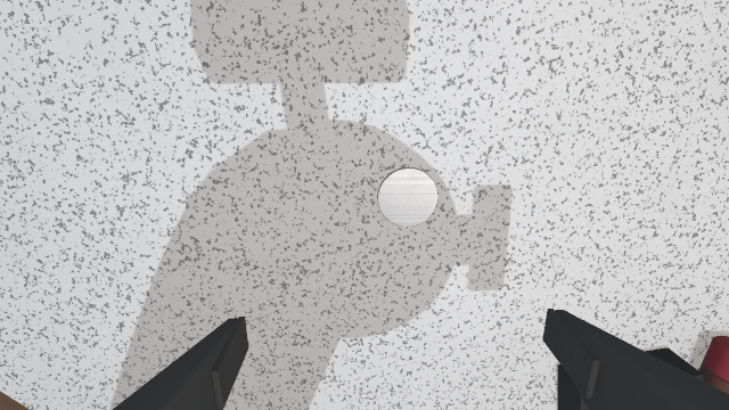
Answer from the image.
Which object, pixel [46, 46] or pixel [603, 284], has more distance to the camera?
pixel [603, 284]

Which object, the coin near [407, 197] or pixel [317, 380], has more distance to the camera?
pixel [317, 380]

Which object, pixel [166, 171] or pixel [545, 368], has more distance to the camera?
pixel [545, 368]

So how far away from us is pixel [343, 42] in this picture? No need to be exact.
12 centimeters

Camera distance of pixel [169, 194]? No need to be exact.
13 centimeters

